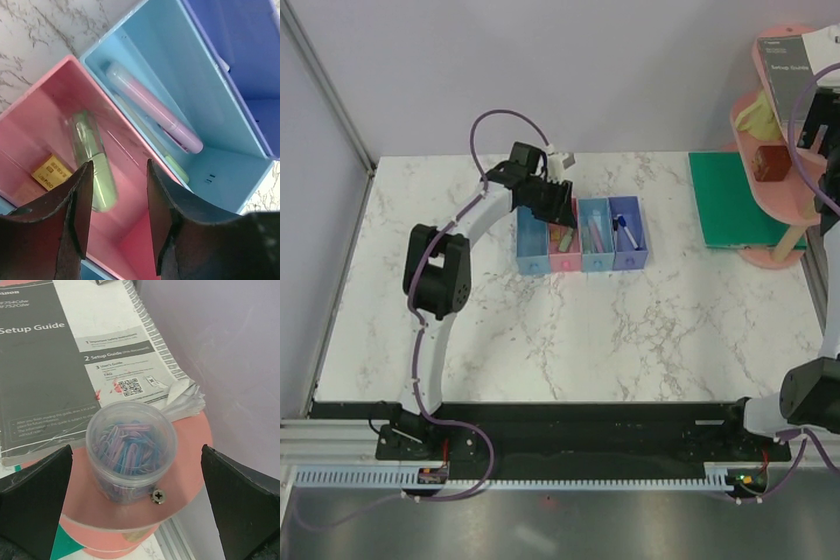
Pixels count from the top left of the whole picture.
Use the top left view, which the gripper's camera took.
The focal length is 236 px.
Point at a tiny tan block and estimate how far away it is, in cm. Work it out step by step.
Pixel: (50, 170)
Opposite edges: (40, 184), (62, 163)
Size in pixels = √((62 - 40)² + (184 - 163)²) = 30 px
Actual size ≈ 2.2 cm
Depth = focal length × actual size / size in pixels = 236 × 2.2 / 30 = 17.3 cm
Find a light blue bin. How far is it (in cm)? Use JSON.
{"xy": [209, 94], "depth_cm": 18.5}
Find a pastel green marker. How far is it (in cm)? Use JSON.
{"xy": [104, 183], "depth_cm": 19.5}
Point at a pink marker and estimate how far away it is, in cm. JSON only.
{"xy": [152, 107], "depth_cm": 19.9}
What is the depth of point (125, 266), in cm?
18.7
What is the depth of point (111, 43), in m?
0.20
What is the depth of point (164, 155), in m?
0.21
